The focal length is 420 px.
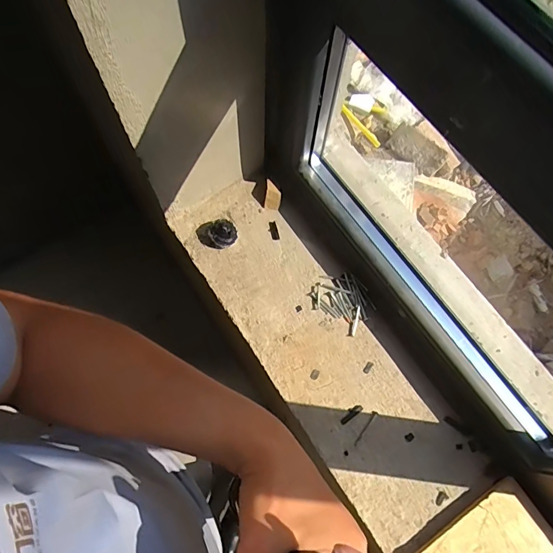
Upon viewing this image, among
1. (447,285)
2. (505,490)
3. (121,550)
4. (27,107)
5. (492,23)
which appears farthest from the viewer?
(447,285)

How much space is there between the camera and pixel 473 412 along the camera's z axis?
64.3cm

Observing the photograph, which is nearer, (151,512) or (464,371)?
(151,512)

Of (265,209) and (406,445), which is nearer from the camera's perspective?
(406,445)

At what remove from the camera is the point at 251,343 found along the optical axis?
683 mm

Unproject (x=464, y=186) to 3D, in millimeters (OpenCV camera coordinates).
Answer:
(787, -378, 1767)

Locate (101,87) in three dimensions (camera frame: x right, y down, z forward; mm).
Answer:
(-195, -209, 469)

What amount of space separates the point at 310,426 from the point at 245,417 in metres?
0.353

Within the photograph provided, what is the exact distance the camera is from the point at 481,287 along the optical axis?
5.593ft

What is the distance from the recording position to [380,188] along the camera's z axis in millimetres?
778

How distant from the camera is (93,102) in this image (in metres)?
0.480

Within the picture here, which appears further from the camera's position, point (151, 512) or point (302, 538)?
point (151, 512)

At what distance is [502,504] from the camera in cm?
59.6

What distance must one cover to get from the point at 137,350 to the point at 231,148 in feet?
1.439

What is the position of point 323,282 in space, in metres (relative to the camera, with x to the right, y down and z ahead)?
(0.080, 0.010, 0.720)

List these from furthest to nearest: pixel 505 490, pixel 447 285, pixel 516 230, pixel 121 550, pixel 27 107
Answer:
pixel 516 230
pixel 447 285
pixel 505 490
pixel 27 107
pixel 121 550

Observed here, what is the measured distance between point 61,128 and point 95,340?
0.968 ft

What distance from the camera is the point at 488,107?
333mm

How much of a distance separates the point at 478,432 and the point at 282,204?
487 mm

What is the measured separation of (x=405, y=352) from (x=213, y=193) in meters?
0.427

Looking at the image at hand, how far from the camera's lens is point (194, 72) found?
514 millimetres

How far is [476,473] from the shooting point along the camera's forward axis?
24.60 inches

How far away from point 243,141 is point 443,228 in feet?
3.989
